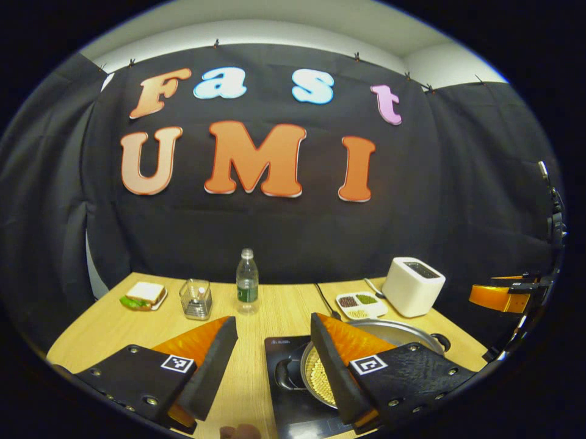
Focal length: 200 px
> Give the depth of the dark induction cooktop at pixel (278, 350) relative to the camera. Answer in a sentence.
It's 0.314 metres away.
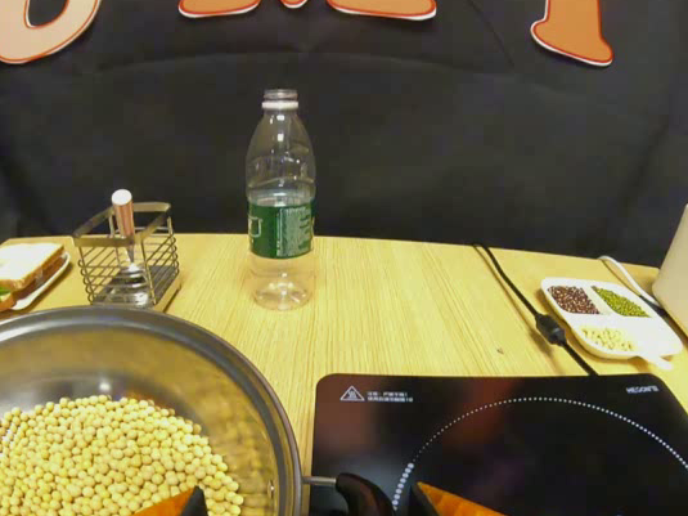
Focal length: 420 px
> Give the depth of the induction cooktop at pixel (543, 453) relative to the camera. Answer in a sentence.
It's 0.183 metres away.
